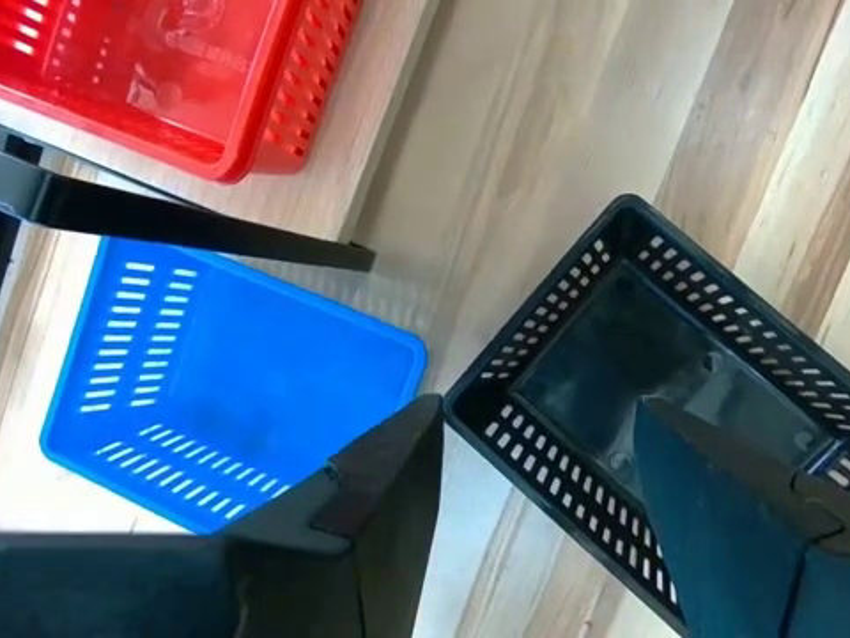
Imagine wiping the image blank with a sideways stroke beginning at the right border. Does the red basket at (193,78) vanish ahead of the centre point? no
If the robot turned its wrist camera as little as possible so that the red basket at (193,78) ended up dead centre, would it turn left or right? left
